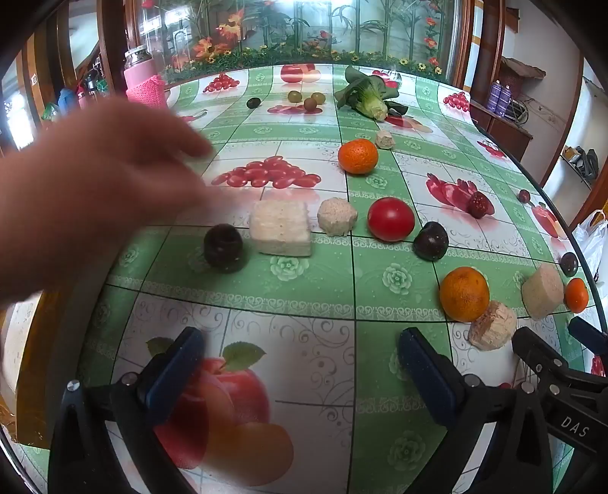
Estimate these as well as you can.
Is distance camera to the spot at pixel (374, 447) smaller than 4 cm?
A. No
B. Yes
A
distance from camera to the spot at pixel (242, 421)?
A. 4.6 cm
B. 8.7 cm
B
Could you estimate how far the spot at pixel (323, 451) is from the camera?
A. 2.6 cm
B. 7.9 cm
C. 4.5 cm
B
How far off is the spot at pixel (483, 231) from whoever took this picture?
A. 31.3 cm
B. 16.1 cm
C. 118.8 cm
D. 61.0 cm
B
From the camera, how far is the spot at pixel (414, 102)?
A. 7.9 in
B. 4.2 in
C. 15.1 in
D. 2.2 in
C
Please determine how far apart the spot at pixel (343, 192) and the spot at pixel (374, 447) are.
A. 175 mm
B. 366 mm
A
